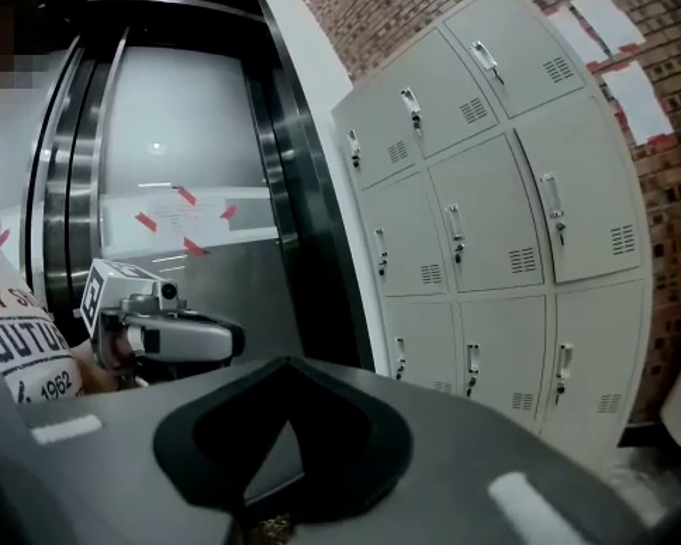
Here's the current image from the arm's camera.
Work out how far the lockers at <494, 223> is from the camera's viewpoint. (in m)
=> approx. 0.566 m
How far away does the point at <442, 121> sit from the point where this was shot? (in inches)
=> approx. 22.9 in
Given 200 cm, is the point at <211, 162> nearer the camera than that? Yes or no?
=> yes
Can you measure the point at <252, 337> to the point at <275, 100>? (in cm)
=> approx. 113.1 cm
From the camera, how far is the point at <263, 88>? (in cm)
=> approx. 87.5 cm
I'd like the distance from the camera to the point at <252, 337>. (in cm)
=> approx. 76.3 cm
